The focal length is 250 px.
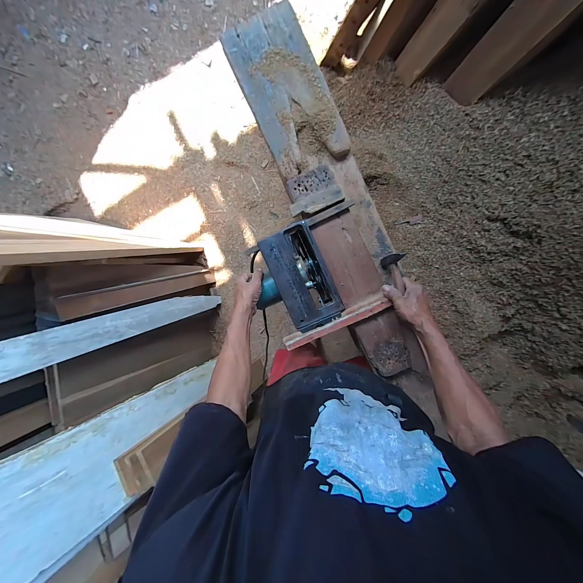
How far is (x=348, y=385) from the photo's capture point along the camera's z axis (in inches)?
21.42

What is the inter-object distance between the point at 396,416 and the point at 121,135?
6.297 ft

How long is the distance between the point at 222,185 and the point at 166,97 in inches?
23.22

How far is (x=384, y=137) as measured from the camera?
98.9 cm

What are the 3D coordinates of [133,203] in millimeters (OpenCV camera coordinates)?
(-909, -506, 1450)

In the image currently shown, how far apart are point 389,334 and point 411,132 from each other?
764 mm

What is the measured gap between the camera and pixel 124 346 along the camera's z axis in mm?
945

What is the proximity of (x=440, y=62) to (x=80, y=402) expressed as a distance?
161.1 cm

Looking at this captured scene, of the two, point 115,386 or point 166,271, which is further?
point 166,271

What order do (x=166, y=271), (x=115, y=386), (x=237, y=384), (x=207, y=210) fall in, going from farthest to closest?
(x=207, y=210)
(x=166, y=271)
(x=115, y=386)
(x=237, y=384)

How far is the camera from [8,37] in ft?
5.154

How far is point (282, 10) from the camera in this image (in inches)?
23.31

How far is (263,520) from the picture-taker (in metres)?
0.214

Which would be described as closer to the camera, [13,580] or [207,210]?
[13,580]

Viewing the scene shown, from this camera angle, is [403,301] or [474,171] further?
[474,171]

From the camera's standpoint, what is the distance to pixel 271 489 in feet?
0.798

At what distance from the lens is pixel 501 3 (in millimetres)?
622

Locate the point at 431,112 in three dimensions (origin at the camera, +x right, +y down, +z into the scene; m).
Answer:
(0.481, -0.614, 0.862)

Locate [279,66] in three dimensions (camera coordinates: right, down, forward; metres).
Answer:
(-0.030, -0.538, 0.603)

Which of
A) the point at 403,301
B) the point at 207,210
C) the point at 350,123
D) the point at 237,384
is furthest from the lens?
the point at 207,210

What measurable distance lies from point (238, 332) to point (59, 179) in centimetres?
183.0

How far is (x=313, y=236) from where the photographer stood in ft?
2.014

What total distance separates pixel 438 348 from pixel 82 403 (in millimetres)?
1061
